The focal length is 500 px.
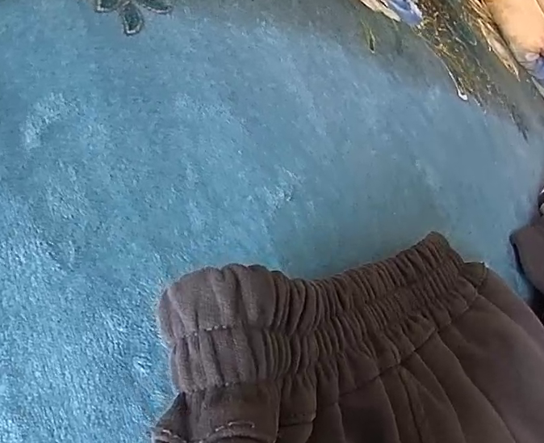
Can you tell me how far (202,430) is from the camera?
0.105m

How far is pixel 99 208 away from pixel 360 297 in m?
0.109

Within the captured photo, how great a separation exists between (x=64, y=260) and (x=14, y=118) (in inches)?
2.61

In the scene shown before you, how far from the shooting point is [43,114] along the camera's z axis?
0.629 ft

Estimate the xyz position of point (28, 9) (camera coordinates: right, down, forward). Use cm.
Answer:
(-10.8, -11.3, 21.0)

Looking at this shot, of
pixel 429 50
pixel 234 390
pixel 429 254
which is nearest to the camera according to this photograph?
pixel 234 390

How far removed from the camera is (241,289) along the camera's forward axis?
0.136 meters

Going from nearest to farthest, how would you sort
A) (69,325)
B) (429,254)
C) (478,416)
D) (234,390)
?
1. (234,390)
2. (69,325)
3. (478,416)
4. (429,254)

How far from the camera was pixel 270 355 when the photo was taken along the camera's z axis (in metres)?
0.131

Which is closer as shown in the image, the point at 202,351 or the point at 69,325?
the point at 202,351

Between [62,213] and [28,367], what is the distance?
6.1 cm

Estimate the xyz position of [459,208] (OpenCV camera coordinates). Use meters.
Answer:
(0.156, -0.019, 0.399)

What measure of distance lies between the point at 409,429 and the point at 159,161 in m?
0.154

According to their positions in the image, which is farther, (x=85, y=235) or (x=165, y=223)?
(x=165, y=223)

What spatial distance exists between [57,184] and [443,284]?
0.580 feet

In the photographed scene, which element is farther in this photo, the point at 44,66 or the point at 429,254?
the point at 429,254

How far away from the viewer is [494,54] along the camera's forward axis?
69.8 cm

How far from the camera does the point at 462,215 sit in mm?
399

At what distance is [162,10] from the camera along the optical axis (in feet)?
0.877

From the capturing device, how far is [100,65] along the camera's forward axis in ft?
0.724

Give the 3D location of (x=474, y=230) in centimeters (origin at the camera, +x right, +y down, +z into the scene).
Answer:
(17.2, -0.2, 40.4)

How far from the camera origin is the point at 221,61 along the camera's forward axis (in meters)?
0.278

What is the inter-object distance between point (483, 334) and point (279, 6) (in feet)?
0.856
